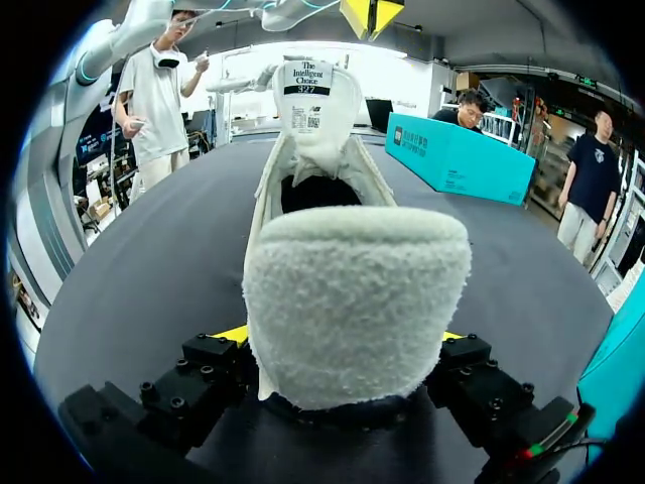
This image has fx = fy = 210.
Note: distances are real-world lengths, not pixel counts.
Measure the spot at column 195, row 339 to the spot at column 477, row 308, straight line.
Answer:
about 20.3cm
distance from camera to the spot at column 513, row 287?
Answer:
about 17.4cm
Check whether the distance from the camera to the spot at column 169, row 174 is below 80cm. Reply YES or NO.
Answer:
YES
